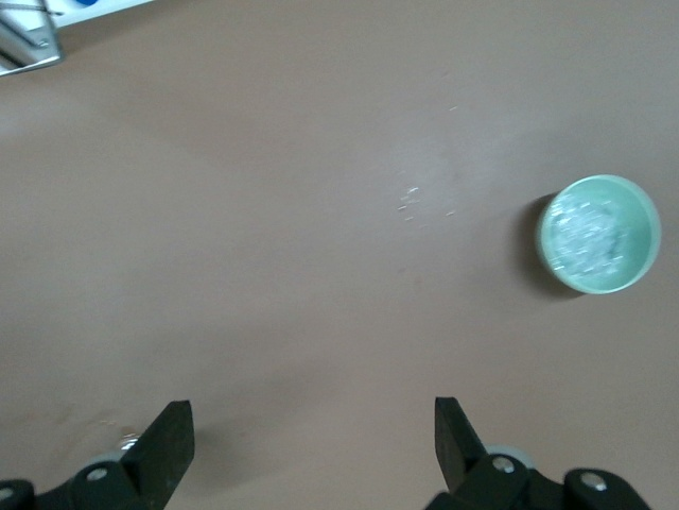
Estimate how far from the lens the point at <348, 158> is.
503mm.
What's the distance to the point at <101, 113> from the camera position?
I'd estimate 488mm.
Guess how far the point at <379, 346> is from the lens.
506mm, roughly.
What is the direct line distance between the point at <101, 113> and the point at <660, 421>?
About 797mm apart.
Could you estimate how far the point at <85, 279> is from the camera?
It's roughly 489mm from the lens.
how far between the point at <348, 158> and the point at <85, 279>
About 349mm apart.
